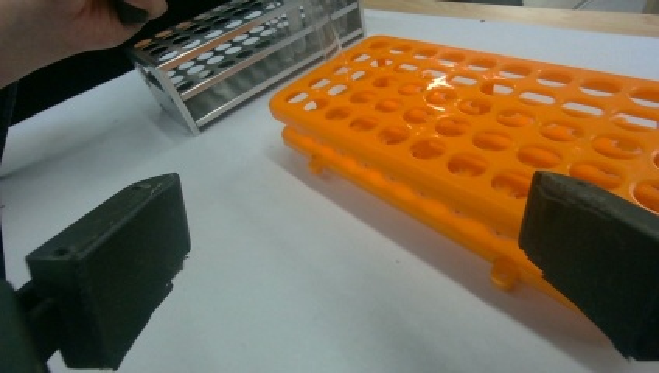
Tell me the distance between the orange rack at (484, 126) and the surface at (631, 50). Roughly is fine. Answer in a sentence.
Measured point to point, the orange rack at (484, 126) and the surface at (631, 50) are 217 millimetres apart.
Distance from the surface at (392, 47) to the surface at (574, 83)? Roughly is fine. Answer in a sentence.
The direct distance between the surface at (574, 83) and the surface at (392, 47) works out to 131 millimetres.
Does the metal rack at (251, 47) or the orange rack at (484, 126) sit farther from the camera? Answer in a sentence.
Ranking the metal rack at (251, 47) and the orange rack at (484, 126) by depth, the farther comes out as the metal rack.
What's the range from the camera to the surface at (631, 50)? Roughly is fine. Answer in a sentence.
From the viewpoint of this photo, the surface at (631, 50) is 280 millimetres away.
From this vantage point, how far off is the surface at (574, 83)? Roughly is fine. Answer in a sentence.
The surface at (574, 83) lies at roughly 186 millimetres from the camera.
